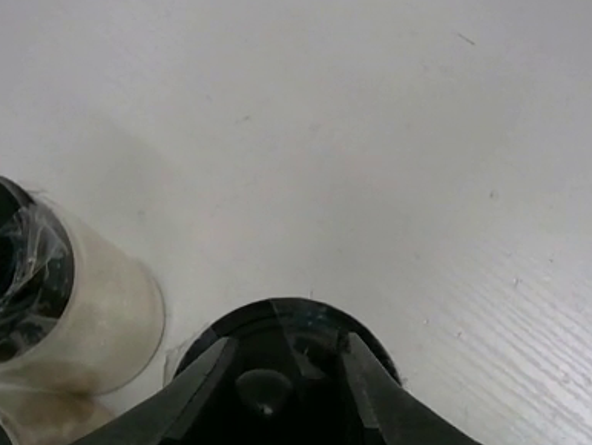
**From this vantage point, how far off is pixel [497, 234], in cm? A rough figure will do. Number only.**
27

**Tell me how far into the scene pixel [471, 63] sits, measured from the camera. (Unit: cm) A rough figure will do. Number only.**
30

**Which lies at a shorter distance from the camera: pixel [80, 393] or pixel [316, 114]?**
pixel [80, 393]

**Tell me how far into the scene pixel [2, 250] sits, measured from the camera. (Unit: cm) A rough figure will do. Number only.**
16

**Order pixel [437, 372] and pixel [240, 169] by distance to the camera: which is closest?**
pixel [437, 372]

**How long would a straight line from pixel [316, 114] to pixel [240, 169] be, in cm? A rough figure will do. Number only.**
5

